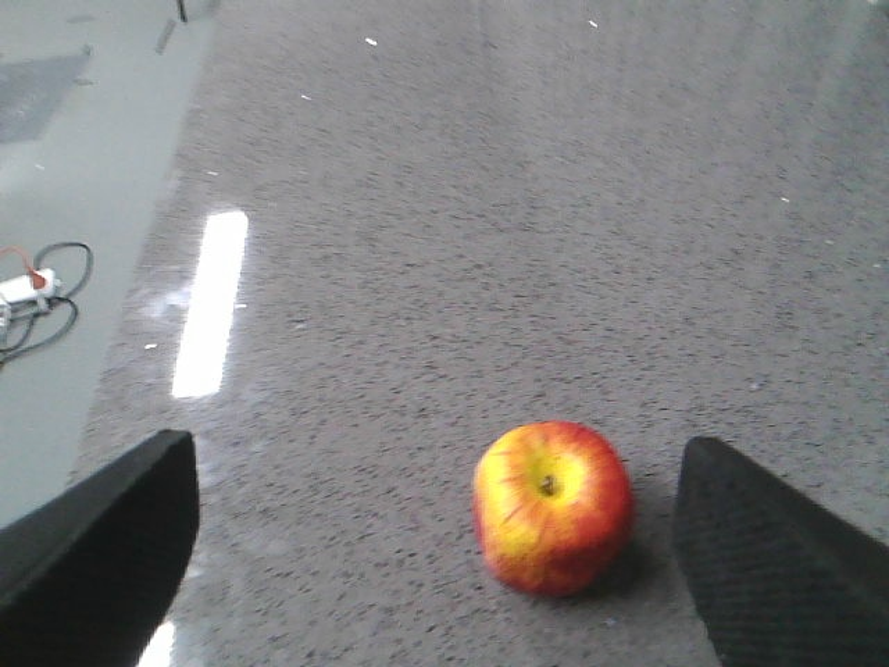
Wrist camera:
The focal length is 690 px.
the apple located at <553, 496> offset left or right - 2 in right
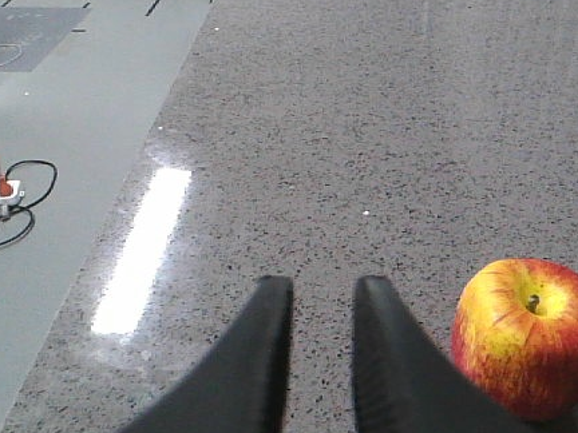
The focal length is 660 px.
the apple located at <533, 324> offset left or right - 4 in right
